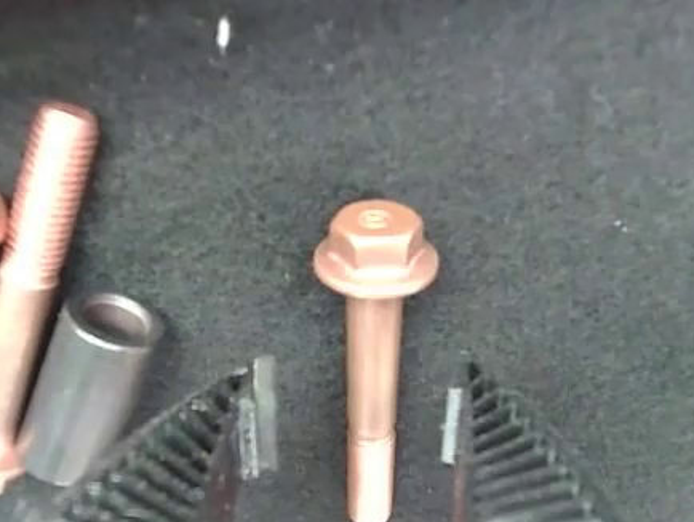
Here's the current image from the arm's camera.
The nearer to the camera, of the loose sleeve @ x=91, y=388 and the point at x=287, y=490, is the loose sleeve @ x=91, y=388.
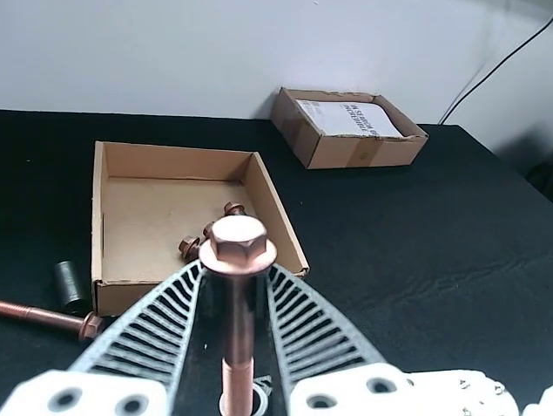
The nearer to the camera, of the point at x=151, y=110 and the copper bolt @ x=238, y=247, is the copper bolt @ x=238, y=247.
